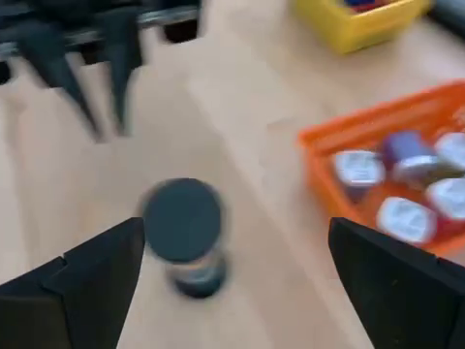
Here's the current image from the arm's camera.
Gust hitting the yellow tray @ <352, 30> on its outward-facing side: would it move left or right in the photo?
Left

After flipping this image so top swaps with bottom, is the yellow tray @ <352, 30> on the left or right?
Right

